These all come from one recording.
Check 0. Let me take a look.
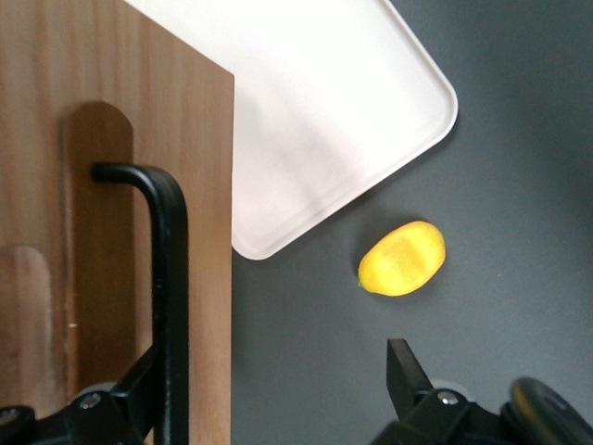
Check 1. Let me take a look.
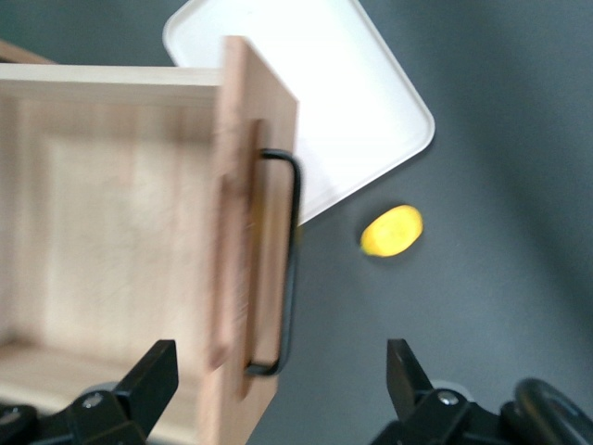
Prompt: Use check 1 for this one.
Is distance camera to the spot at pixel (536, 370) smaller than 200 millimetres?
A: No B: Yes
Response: A: No

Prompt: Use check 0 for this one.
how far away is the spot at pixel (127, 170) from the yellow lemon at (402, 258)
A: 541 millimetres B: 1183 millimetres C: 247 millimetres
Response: C: 247 millimetres

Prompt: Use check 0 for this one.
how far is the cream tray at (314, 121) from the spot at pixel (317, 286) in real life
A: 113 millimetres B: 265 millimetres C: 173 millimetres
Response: C: 173 millimetres

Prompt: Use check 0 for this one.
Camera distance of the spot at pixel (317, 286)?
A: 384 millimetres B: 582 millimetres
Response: A: 384 millimetres

